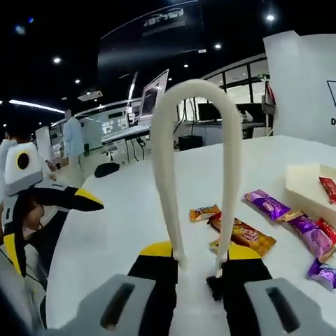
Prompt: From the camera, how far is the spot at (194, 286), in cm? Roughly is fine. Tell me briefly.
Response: Estimated at 10 cm.

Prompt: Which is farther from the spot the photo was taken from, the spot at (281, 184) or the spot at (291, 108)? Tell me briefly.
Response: Looks like the spot at (291, 108).

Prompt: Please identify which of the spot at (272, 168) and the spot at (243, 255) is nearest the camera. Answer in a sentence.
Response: It looks like the spot at (243, 255) is nearer.

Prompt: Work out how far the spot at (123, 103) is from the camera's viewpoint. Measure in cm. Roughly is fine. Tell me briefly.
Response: Looks like 531 cm.

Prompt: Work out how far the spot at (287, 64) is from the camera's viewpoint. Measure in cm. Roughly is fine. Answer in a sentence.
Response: The depth is 146 cm.

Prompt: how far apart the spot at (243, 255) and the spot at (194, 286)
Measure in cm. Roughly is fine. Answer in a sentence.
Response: That's roughly 7 cm.

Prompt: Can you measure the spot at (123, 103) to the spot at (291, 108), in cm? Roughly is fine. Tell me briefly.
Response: roughly 549 cm

